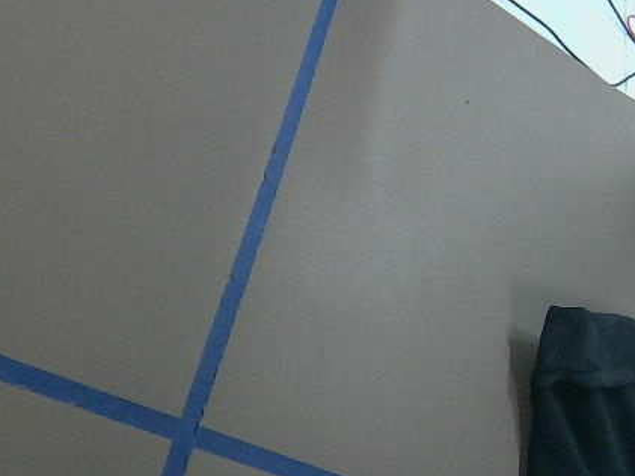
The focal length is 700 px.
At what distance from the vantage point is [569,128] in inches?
21.67

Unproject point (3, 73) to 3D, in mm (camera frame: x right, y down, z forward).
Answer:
(-149, -78, 342)

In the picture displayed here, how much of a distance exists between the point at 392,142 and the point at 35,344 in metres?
0.247

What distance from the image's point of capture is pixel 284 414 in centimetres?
34.5

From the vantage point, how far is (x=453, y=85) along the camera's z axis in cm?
50.0

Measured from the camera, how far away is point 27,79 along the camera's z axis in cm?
34.7

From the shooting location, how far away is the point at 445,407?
39.4 cm

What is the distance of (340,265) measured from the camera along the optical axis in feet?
1.294

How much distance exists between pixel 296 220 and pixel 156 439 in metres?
0.140

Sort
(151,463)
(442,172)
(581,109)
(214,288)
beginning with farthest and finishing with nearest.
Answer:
1. (581,109)
2. (442,172)
3. (214,288)
4. (151,463)

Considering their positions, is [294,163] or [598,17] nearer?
[294,163]

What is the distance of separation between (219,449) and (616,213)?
1.220 ft

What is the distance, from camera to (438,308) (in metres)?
0.418

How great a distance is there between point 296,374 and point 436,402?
0.291 feet

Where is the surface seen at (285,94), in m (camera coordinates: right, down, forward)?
(-0.019, -0.086, 0.421)

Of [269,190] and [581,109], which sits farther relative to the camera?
[581,109]

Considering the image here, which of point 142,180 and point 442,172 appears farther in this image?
point 442,172

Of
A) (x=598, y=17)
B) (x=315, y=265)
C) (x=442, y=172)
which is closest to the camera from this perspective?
(x=315, y=265)

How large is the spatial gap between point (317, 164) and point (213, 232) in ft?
0.272

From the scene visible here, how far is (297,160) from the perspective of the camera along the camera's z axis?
40.8 cm

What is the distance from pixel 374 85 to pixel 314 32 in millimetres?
51

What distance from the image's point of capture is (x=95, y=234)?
1.096ft

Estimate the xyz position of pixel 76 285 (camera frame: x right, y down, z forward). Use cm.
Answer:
(-10.8, 2.1, 32.1)
